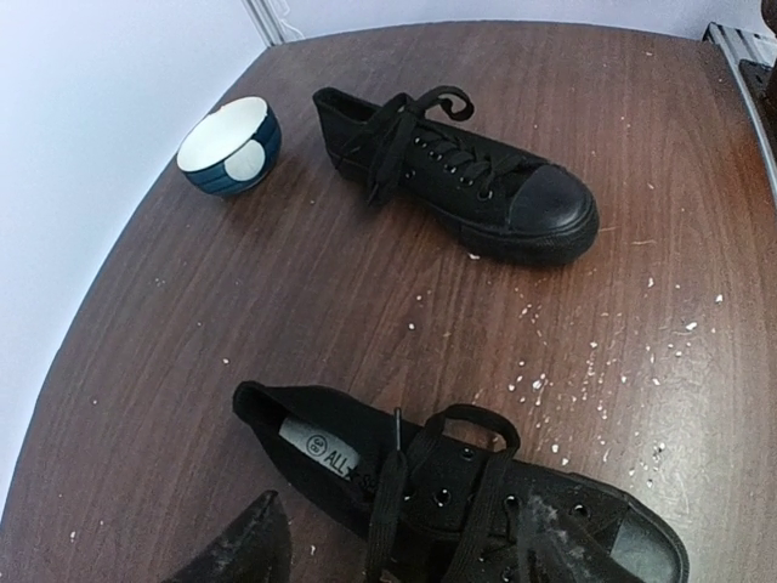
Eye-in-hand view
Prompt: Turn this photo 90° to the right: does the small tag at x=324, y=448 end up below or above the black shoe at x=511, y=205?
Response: above

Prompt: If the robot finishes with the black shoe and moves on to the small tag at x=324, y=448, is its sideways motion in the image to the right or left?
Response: left

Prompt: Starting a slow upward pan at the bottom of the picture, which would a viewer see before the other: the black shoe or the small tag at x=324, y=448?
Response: the small tag

